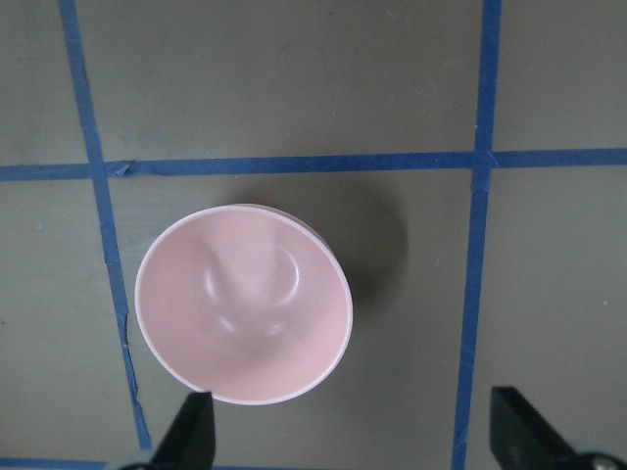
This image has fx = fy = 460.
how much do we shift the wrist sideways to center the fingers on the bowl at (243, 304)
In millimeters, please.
Left by 61 mm.
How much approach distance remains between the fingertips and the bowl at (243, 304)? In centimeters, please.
Roughly 13.9 cm.
